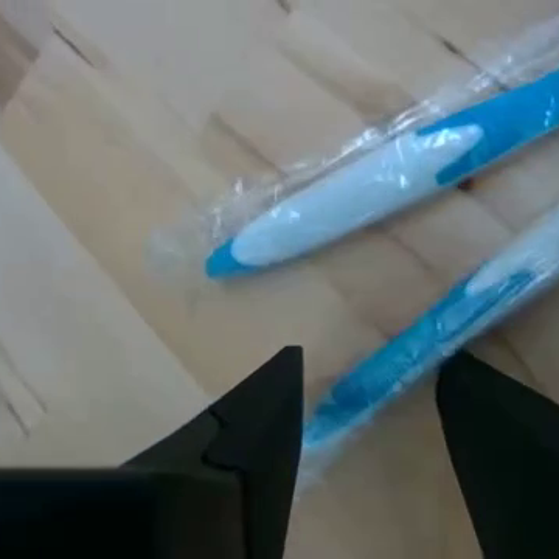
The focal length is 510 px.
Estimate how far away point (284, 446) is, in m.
0.081
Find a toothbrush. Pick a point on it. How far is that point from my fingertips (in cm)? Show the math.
Where the fingertips would meet: at (374, 367), depth ≈ 10.9 cm
Toothbrush: at (429, 157), depth ≈ 10.2 cm
Ahead = object depth - fingertip depth = 10.2 - 10.9 = -0.7 cm
Right of the fingertips ≈ 1.1 cm
Down from the fingertips ≈ -4.4 cm
Straight-line distance = √(ahead² + right² + down²) = √((-0.7)² + 1.1² + (-4.4)²) = 4.6 cm
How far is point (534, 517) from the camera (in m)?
0.065
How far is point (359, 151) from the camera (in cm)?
11.3
